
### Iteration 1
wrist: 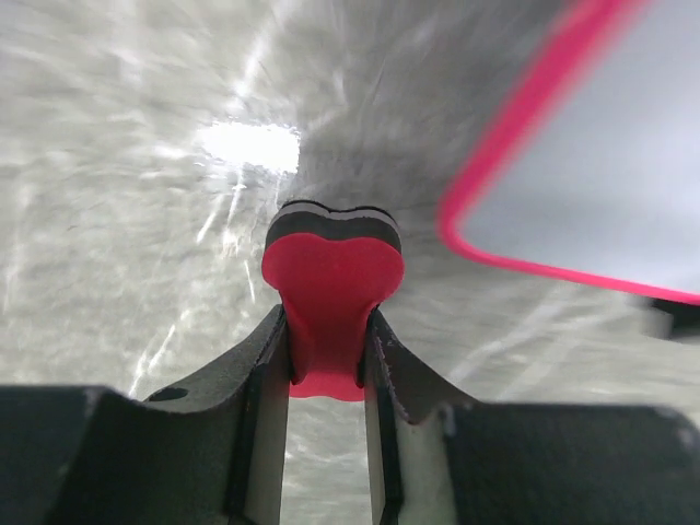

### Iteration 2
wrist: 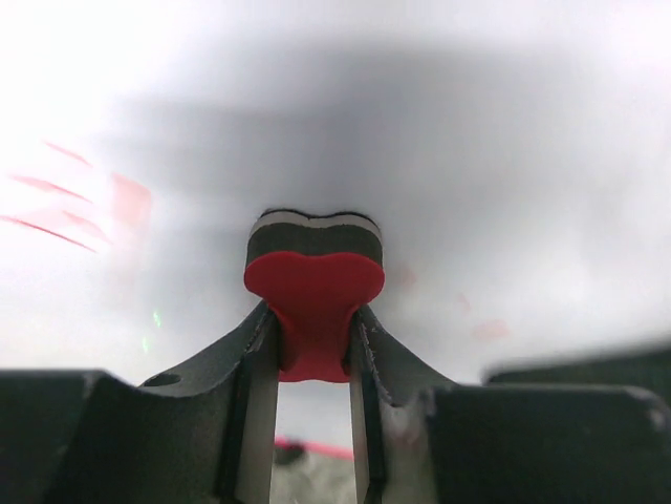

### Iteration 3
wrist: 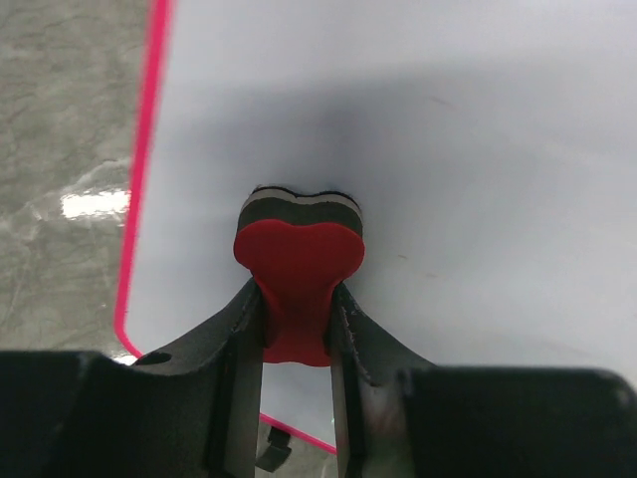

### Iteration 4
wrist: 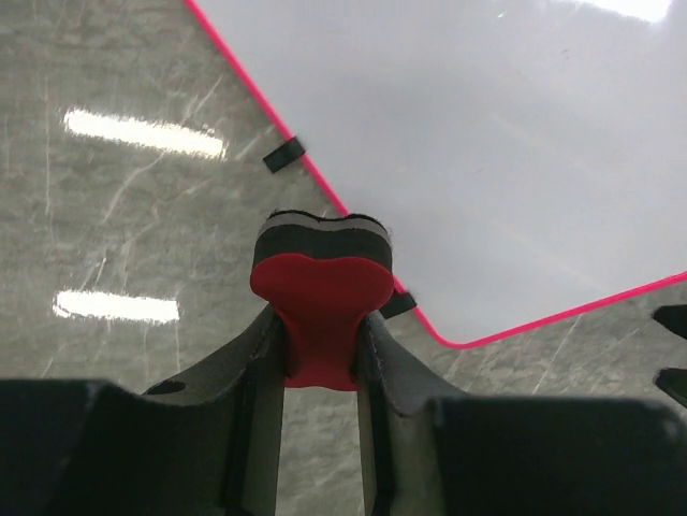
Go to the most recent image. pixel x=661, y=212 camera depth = 26.4 centimetres.
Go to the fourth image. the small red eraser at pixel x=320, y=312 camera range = 12.6 centimetres.
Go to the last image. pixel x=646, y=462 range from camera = 3.2 centimetres.
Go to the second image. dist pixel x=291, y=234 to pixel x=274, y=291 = 1.7 centimetres.
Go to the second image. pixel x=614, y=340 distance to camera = 17.2 centimetres.
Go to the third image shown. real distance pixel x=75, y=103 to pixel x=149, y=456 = 20.8 centimetres.
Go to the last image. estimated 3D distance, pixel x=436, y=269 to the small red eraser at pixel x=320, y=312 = 20.9 centimetres.
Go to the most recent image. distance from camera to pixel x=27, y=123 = 27.0 centimetres.
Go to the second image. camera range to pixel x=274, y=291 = 12.0 centimetres.
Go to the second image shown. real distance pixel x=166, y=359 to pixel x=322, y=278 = 10.1 centimetres.
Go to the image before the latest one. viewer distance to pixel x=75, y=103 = 19.9 centimetres.
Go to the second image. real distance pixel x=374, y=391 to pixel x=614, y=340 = 15.4 centimetres.
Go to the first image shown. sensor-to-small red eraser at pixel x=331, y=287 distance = 12.0 centimetres.
